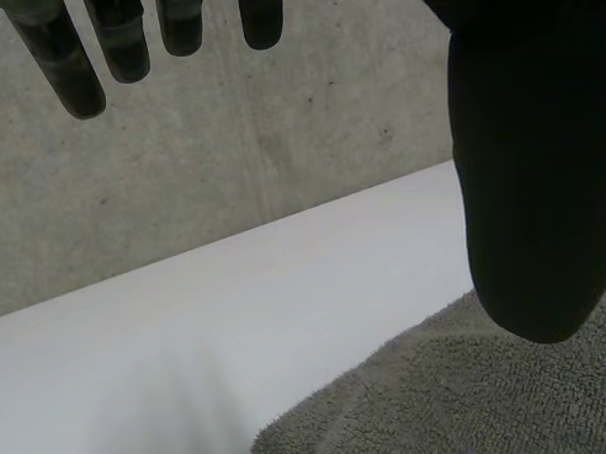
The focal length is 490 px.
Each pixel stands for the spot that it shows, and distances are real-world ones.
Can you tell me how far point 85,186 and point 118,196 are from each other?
0.137ft

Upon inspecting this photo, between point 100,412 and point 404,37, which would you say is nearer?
point 100,412

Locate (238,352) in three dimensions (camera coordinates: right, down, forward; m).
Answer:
(-0.063, 0.122, 0.464)

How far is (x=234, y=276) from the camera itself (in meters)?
0.586

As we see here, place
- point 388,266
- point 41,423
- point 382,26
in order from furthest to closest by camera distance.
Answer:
point 382,26
point 388,266
point 41,423

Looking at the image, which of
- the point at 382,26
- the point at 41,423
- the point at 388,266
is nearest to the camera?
the point at 41,423

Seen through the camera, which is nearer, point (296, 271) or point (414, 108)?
point (296, 271)

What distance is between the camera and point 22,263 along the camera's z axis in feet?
1.914

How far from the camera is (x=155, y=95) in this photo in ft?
1.967

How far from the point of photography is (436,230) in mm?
578

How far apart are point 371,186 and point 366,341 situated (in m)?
0.365

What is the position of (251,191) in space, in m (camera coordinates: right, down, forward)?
(-0.073, -0.050, 0.684)

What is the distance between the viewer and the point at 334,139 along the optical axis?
2.354ft

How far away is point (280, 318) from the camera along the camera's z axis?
49.8cm

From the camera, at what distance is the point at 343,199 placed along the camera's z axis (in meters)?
0.735

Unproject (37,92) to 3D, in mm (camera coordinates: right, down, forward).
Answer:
(-308, -156, 545)

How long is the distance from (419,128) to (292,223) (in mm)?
263

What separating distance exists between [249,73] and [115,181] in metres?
0.226

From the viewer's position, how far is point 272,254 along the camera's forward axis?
2.030 ft

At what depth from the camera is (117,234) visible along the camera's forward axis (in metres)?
0.622

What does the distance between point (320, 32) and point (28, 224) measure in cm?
45.7

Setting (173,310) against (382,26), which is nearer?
(173,310)

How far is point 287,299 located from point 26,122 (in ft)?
1.205
